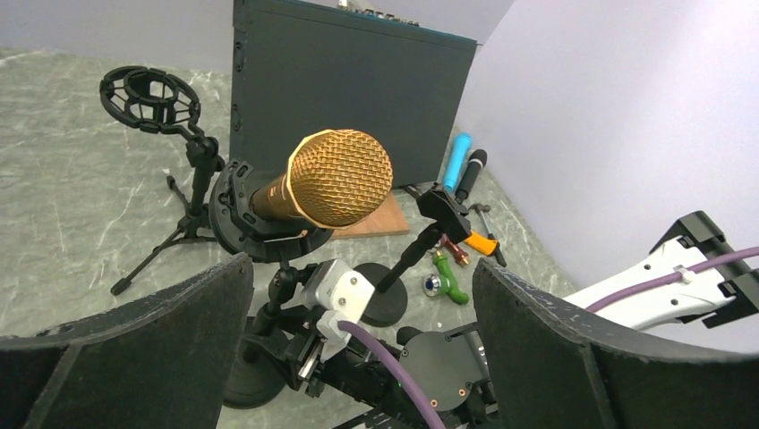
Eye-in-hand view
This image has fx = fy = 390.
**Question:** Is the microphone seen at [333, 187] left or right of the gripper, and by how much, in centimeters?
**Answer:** About 2.1 centimeters left, I think.

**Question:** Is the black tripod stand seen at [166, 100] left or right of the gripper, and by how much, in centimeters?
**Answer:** About 22.4 centimeters left, I think.

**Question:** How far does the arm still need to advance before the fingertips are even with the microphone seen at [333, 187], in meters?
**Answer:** I'd say 0.075 meters.

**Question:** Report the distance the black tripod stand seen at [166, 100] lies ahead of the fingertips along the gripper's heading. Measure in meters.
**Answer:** Approximately 0.275 meters.

